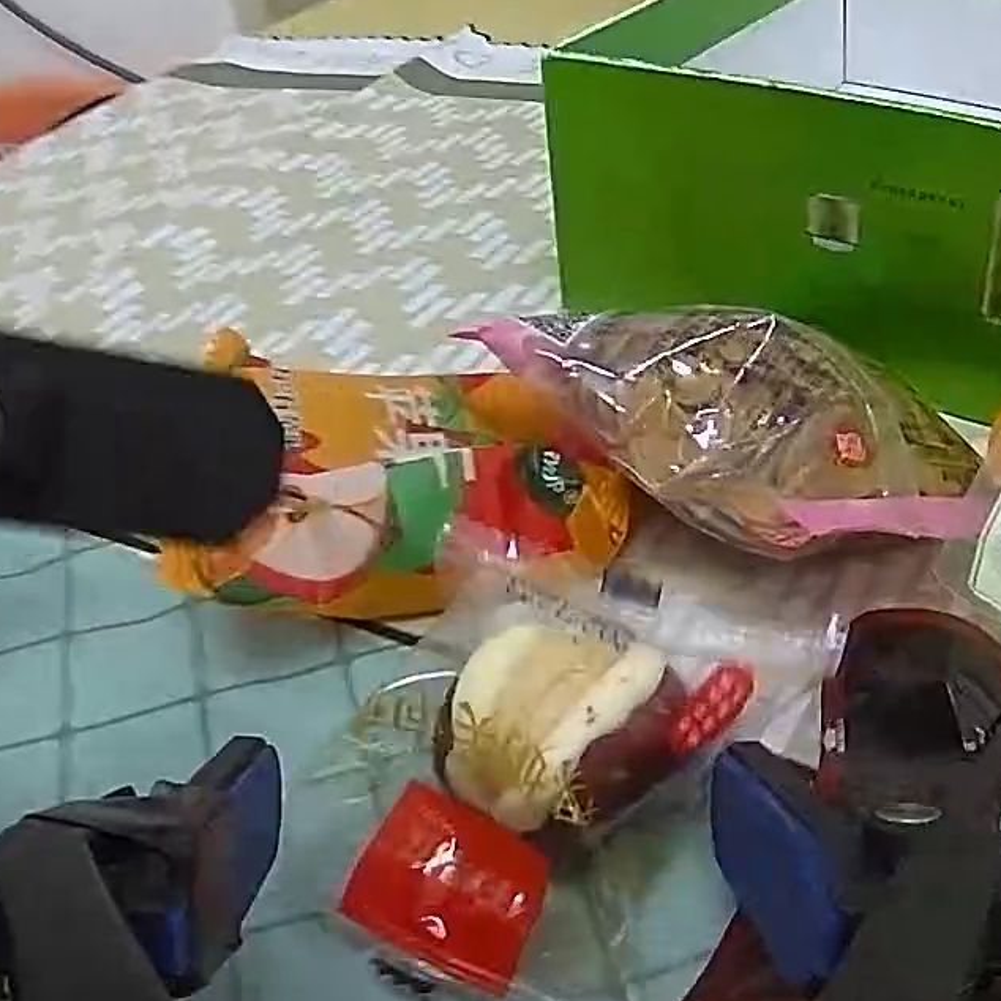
the red tag at x=446, y=886, width
[centimeters]
roughly 2.4 centimeters
Estimate the camera's range to the red tag at x=446, y=886. [centimeters]
roughly 14.5 centimeters
